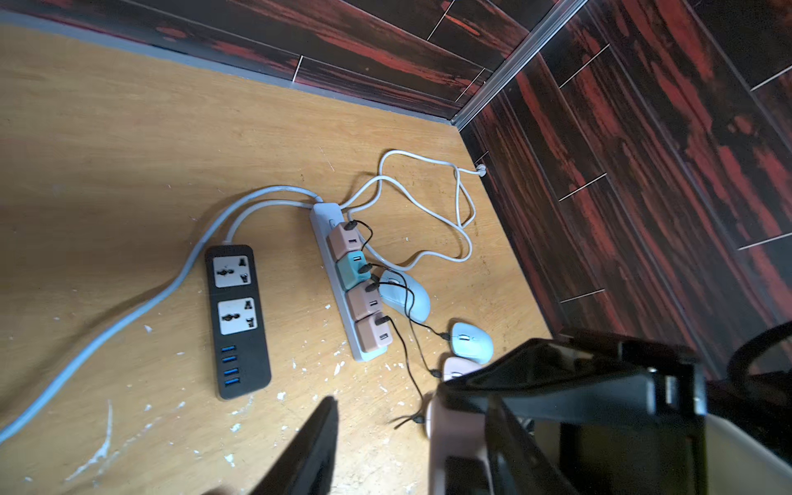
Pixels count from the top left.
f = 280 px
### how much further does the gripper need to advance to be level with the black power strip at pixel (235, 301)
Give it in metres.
Approximately 0.191 metres.

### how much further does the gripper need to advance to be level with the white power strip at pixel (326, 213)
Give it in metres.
Approximately 0.344 metres.

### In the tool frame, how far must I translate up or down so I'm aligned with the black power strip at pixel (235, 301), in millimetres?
In the tool frame, the vertical correction needed to align with the black power strip at pixel (235, 301) is 100 millimetres down.

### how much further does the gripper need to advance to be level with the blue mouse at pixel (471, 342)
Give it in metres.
Approximately 0.314 metres.

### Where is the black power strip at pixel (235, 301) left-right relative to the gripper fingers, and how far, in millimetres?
I'd say 191 millimetres left.

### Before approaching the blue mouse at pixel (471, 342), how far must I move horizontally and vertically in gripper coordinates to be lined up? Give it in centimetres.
To center the blue mouse at pixel (471, 342) on the tool axis, the gripper moves 11.9 centimetres right and 27.7 centimetres down.

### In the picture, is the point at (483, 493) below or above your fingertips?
In the picture, the point at (483, 493) is below the fingertips.

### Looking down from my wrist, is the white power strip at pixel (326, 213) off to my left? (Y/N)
Y

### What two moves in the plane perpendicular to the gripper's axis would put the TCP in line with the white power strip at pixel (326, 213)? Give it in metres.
It's 0.122 metres left and 0.058 metres down in the gripper's frame.

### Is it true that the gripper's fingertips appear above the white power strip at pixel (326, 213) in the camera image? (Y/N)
N.

